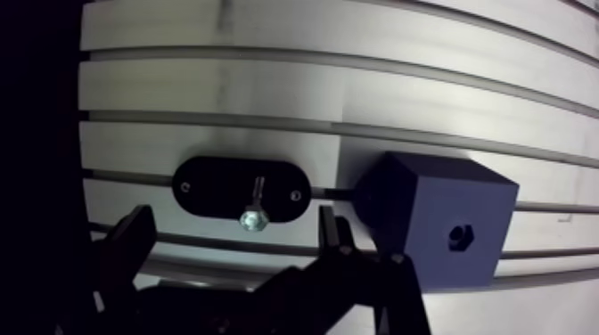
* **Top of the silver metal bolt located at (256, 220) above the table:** 5.5 cm
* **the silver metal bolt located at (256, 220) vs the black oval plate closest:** the silver metal bolt
